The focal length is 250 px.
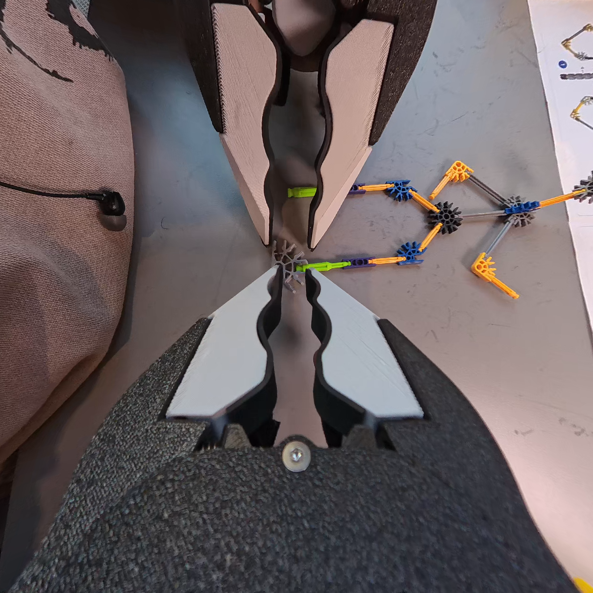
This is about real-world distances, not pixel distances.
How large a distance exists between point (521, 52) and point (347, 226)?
20.1 centimetres

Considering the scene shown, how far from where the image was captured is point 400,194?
17.3 cm

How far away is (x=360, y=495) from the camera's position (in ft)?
0.152

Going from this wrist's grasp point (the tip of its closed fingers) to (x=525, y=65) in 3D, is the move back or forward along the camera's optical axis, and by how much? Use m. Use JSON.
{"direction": "forward", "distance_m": 0.041}

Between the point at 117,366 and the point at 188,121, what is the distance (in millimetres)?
173

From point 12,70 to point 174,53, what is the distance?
117 mm

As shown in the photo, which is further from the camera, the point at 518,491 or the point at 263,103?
the point at 263,103

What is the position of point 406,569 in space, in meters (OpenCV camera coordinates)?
(0.017, 0.042, 0.038)

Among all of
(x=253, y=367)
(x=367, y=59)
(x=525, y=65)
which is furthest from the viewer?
(x=525, y=65)

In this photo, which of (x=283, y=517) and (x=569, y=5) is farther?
(x=569, y=5)

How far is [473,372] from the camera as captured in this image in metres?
0.165

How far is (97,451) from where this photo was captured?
0.056 metres

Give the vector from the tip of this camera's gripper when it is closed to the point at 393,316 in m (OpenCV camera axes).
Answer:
(0.065, 0.028, 0.015)

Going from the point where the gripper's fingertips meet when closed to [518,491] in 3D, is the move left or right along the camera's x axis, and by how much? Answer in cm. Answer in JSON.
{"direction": "right", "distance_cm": 4.5}

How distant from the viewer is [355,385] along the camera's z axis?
71 millimetres

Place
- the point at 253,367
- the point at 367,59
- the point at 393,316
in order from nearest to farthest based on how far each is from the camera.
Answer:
the point at 253,367, the point at 367,59, the point at 393,316

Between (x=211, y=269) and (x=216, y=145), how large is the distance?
0.292 ft

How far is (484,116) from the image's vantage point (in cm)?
18.8

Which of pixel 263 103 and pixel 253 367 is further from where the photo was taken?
pixel 263 103

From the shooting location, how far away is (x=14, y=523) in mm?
144

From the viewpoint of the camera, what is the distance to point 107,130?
146mm

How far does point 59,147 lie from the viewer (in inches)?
4.79

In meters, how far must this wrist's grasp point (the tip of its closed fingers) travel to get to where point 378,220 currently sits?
0.073

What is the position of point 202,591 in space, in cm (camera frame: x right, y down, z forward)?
(-1.4, 4.4, 3.7)

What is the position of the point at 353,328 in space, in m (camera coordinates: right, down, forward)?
(0.021, 0.012, 0.092)

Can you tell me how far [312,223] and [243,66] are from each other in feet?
0.240

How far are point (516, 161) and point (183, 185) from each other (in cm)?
24.2
